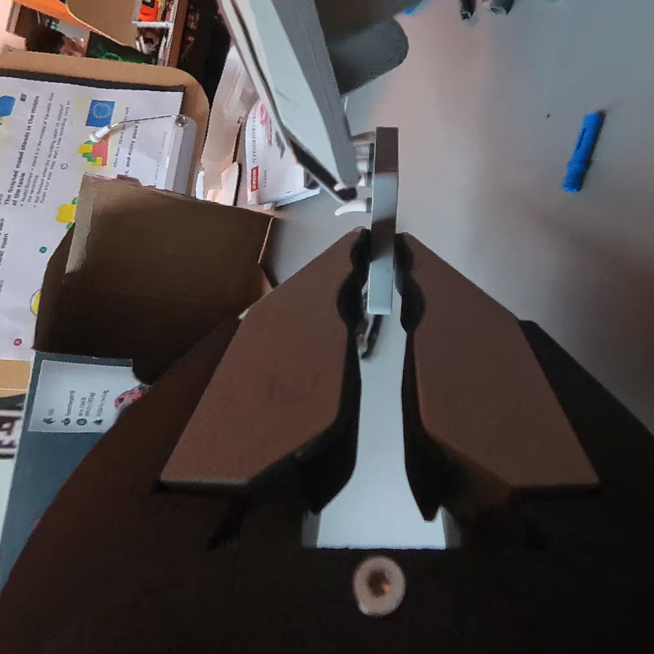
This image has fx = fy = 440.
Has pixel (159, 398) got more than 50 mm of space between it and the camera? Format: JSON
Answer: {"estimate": true}
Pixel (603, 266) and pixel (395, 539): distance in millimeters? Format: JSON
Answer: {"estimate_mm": 138}
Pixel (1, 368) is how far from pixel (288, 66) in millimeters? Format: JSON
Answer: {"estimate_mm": 433}
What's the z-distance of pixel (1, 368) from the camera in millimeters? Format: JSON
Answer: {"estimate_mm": 438}
